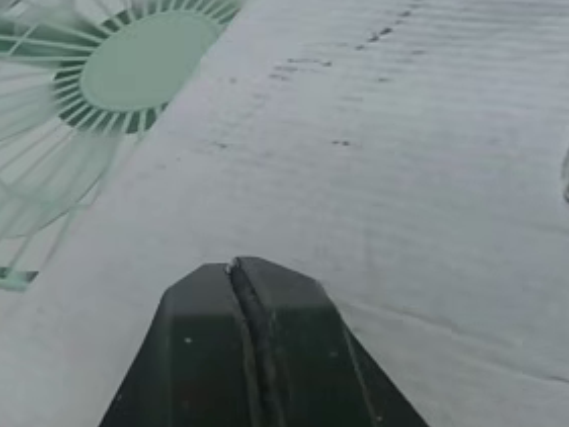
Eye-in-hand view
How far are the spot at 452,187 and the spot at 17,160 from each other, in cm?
8.4 cm
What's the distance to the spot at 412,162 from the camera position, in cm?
11.9 cm
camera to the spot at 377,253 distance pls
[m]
0.110 m
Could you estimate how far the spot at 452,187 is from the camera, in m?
0.114 m
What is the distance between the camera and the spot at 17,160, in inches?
6.0 in
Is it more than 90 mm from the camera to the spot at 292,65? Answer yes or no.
yes
